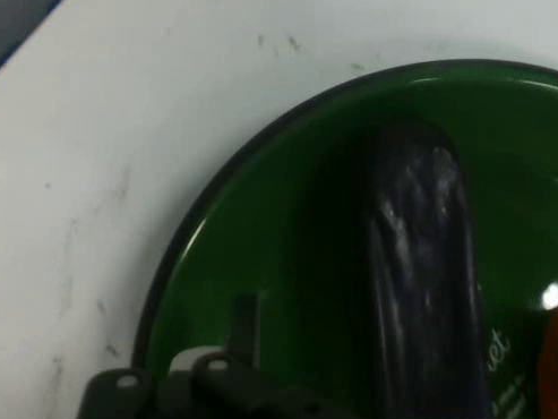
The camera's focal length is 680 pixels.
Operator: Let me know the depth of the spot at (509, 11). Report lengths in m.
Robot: 0.273 meters.
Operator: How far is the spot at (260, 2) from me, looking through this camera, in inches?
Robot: 10.7 inches.
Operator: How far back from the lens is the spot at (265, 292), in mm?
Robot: 239 millimeters.
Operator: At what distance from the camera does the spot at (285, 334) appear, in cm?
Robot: 23.9 centimeters.
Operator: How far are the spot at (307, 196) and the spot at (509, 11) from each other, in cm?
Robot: 11.6 centimeters.
